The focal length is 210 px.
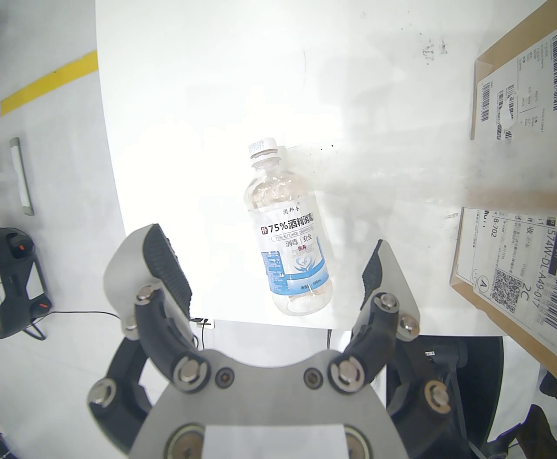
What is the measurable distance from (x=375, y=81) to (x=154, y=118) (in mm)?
264

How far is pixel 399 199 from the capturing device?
0.223 metres

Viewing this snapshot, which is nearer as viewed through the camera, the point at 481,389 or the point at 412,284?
the point at 412,284

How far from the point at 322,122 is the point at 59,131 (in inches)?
59.06

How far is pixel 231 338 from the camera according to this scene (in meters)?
1.073

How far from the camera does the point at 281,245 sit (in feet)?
0.628

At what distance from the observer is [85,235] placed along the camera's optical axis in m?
1.130

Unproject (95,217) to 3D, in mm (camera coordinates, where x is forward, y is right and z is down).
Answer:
(1088, -958, -75)

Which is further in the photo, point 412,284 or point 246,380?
point 412,284

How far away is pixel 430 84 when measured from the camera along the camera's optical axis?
0.633 feet

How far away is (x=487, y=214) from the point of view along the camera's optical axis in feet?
0.567

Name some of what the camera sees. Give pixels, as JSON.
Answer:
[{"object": "clear bottle", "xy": [289, 243]}]

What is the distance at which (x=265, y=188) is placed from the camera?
0.189 metres

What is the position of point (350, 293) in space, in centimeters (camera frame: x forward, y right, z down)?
(25.7, 9.9, 7.7)

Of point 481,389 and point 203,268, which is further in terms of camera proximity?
point 481,389

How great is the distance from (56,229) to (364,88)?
5.577 feet

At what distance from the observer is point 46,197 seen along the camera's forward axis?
114.2cm

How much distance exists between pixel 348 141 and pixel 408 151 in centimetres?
6.2
